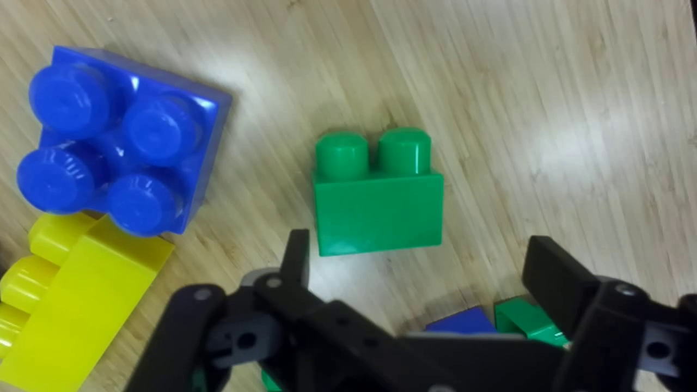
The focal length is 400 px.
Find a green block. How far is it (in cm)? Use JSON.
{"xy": [378, 213], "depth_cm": 19.1}
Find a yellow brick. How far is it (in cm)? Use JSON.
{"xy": [76, 305], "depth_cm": 18.8}
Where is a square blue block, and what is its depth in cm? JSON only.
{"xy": [117, 139], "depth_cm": 15.7}
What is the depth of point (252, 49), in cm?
19.1
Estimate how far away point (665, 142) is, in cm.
23.3
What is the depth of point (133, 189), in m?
0.149
